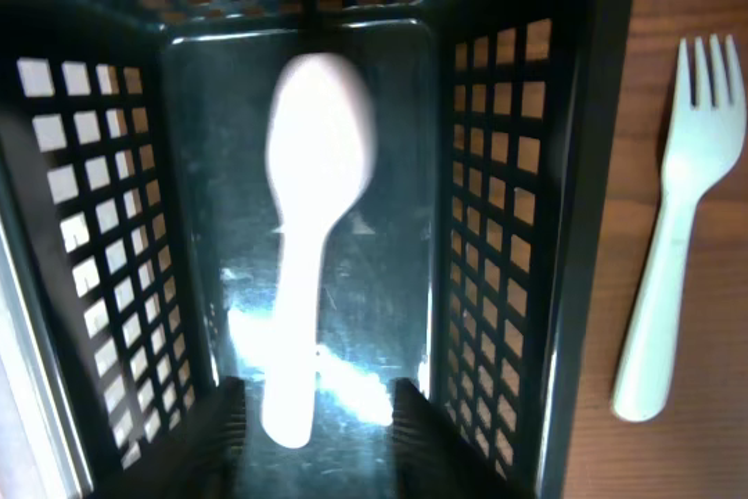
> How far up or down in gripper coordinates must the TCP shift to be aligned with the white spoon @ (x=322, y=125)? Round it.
5 cm up.
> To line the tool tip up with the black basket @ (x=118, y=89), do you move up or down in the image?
Up.
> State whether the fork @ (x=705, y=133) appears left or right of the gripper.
Right.
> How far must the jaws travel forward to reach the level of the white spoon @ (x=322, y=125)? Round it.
7 cm.
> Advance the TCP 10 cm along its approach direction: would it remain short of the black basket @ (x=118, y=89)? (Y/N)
N.
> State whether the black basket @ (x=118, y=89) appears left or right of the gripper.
Left.
